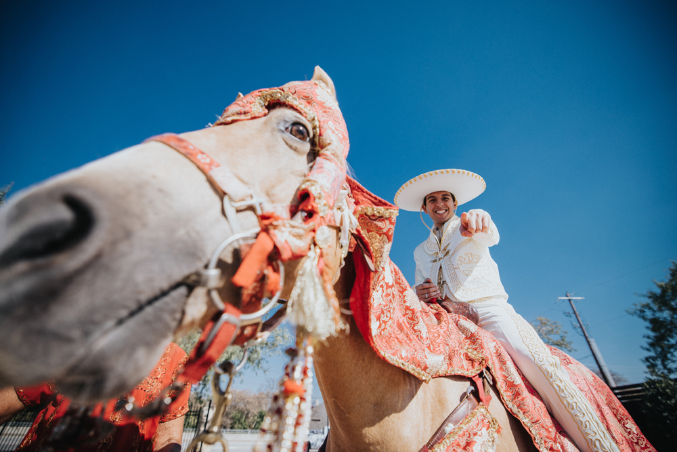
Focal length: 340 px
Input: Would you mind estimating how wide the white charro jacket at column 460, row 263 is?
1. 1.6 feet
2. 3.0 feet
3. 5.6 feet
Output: 1
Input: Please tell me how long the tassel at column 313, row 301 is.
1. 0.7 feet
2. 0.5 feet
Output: 1
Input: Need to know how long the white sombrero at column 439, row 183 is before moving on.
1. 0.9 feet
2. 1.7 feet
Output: 2
